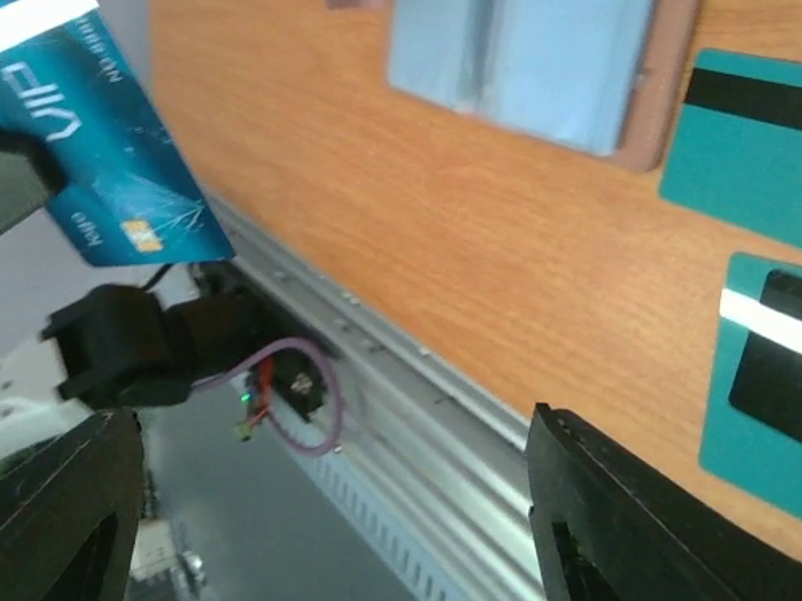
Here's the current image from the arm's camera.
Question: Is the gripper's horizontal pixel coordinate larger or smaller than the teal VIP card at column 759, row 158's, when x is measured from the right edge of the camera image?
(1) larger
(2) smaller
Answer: (1)

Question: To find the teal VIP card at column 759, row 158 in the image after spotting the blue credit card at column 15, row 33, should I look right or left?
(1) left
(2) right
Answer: (2)

